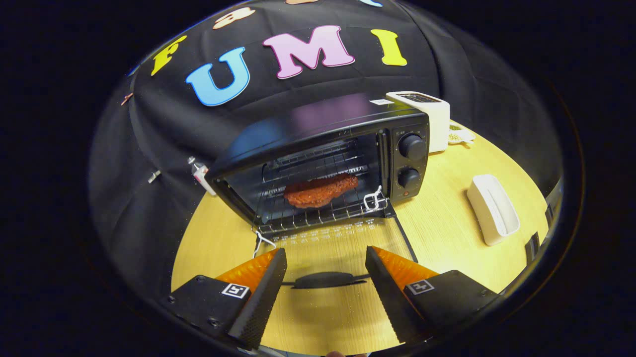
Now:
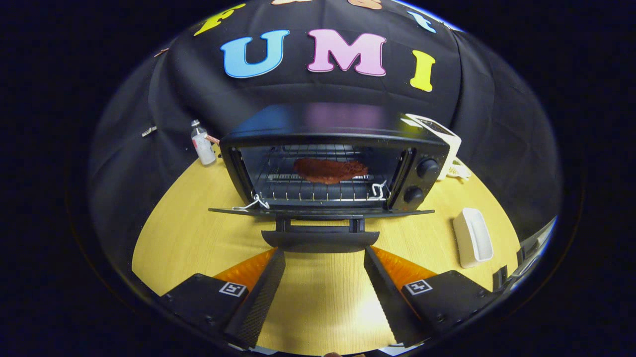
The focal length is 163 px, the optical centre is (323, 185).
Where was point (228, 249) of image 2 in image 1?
hidden
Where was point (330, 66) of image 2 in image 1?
[298, 69]
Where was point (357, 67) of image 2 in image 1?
[325, 62]
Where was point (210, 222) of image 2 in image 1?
[228, 245]
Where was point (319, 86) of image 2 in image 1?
[296, 90]
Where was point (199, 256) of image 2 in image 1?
hidden
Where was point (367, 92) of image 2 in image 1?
[344, 83]
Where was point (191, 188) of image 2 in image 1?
[207, 218]
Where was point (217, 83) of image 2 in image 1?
[199, 115]
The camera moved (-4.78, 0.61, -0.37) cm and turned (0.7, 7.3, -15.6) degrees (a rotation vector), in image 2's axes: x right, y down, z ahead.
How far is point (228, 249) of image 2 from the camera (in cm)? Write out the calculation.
Match in image 1: hidden, so can't triangulate
Depth by eye ≈ 23.0 cm
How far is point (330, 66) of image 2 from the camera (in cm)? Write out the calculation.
Match in image 1: (298, 69)
Lens distortion: too large to triangulate
Depth by eye ≈ 54.3 cm
